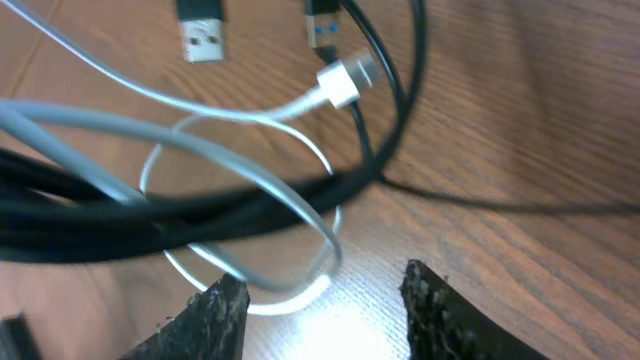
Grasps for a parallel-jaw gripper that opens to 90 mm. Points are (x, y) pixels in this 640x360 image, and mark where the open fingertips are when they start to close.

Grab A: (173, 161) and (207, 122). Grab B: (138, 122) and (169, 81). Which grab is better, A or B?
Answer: A

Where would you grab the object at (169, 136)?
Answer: [[188, 163], [201, 130]]

